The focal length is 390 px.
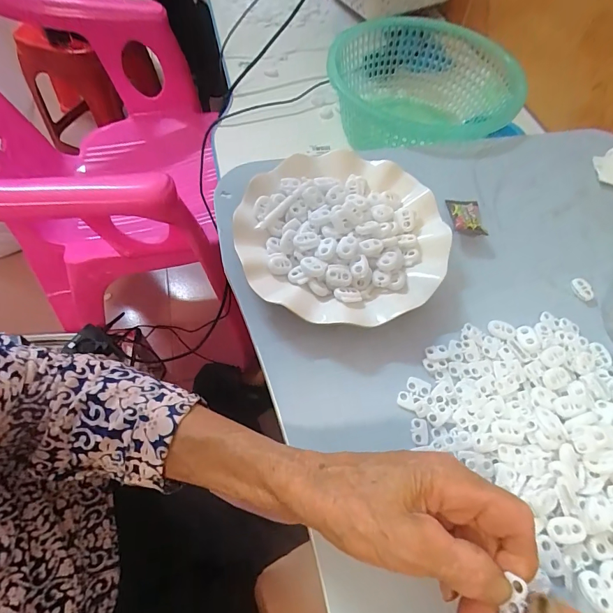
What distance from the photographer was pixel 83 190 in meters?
0.528

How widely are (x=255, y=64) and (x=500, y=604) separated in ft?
2.244

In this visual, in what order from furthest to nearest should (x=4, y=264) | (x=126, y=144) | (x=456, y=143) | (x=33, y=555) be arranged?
(x=4, y=264) → (x=126, y=144) → (x=456, y=143) → (x=33, y=555)

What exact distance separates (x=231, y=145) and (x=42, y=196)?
0.893 ft

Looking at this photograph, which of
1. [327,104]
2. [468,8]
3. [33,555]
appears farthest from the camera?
[468,8]

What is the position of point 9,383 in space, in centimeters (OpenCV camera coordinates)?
(-18.8, 4.9, 24.7)

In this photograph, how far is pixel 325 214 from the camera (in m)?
0.343

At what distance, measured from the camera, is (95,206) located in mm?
512

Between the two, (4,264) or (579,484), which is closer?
(579,484)

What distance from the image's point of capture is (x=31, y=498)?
1.015 feet

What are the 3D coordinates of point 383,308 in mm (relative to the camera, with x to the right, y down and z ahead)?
(61, 1, 310)

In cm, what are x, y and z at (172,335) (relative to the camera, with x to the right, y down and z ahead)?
(-33.3, 7.2, 97.1)

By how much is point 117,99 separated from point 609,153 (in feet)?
4.157

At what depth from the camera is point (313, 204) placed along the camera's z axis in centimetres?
35.2

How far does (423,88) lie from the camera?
595 mm

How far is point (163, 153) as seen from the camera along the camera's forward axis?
3.031ft

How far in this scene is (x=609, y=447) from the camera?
0.864 ft

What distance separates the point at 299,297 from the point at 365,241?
0.250ft

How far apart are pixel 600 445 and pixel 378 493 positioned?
6.90 inches

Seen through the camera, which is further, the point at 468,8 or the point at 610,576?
the point at 468,8

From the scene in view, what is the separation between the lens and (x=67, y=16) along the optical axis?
784mm

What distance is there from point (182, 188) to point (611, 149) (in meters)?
0.739

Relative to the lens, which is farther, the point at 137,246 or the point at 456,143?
the point at 137,246
